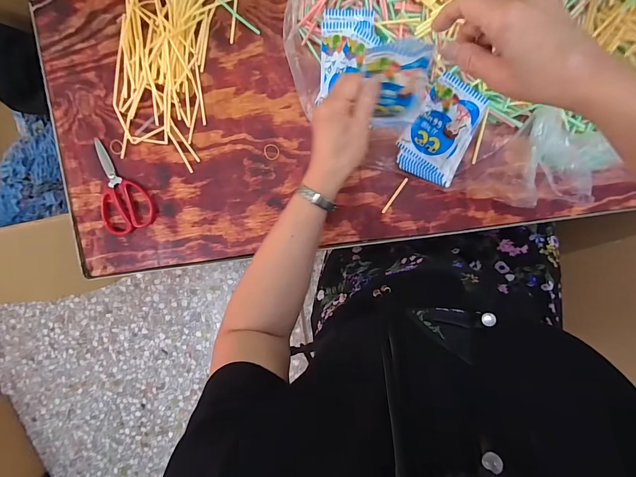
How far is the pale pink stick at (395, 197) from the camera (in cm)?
47.5
